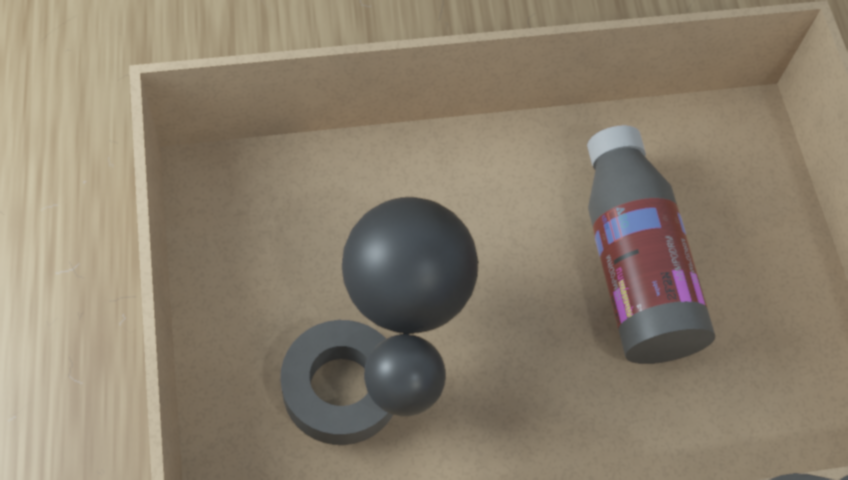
Taking depth into account, what's the distance between the spot at [656, 265] and the bottle at [645, 253] in centimetres? Leave out the unit.
0.9
What's the spatial distance between the ball at [405, 375] and the spot at [496, 387] in centimetres? Leave out the unit.
7.8
What distance is the bottle at [645, 253] from the camera at in centimetres? Leave out the unit.
58.2
The spot at [496, 387] closer than 88 centimeters to the lens? Return a boolean.
True
closer one? the spot at [741, 85] / the spot at [411, 353]
spot at [411, 353]
Tell me how far into the scene the ball at [405, 375] sits, measured from the camera. Give it in centimetres. Leave out the unit.
53.2
